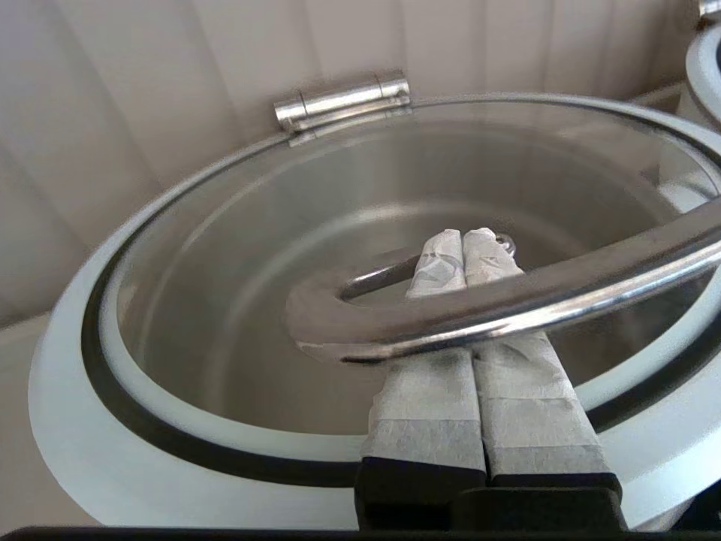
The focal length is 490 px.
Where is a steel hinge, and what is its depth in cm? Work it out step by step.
Pixel: (327, 110)
Edges: (279, 122), (408, 87)
Apparent span = √((408 - 279)² + (122 - 87)²) = 134 px
True span ≈ 11.6 cm
Depth = focal length · true span / apparent span = 490 · 11.6 / 134 = 42.4 cm
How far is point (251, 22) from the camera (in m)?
0.37
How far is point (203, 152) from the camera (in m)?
0.41
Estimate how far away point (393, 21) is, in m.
0.41
